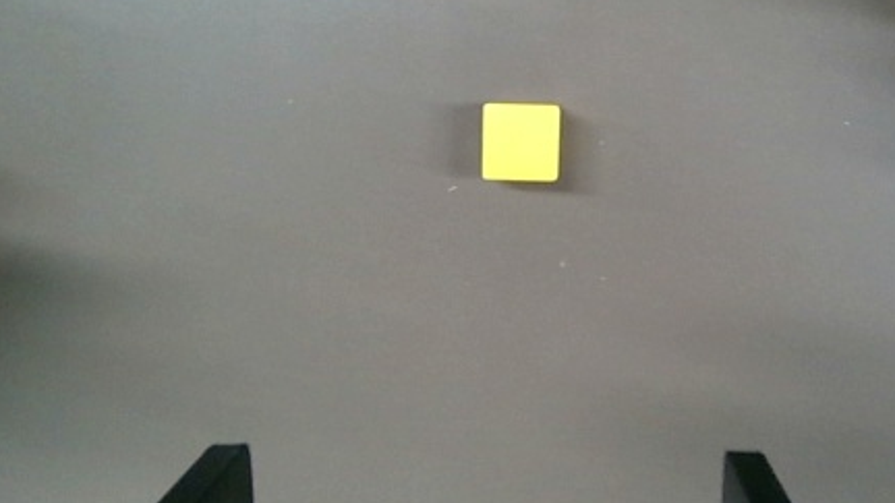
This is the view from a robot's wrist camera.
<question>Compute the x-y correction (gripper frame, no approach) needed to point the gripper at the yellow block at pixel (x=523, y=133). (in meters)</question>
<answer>0.002 meters left and 0.048 meters up</answer>
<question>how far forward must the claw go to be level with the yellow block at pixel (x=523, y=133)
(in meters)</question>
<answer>about 0.362 meters</answer>
